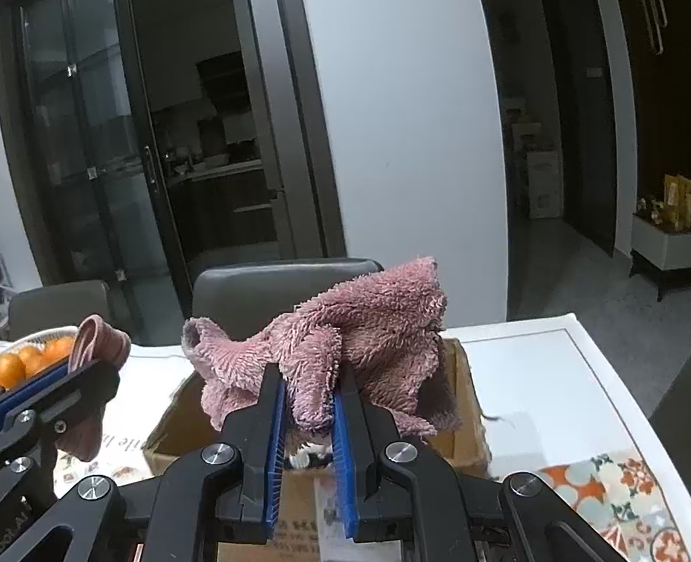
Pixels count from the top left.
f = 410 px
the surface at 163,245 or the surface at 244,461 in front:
The surface at 244,461
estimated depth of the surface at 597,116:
7.5 feet
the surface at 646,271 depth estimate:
6.6 feet
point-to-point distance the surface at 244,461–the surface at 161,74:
13.0 feet
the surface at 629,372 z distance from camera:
4.6 feet
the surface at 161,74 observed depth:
10.2 feet
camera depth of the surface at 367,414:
0.3 feet
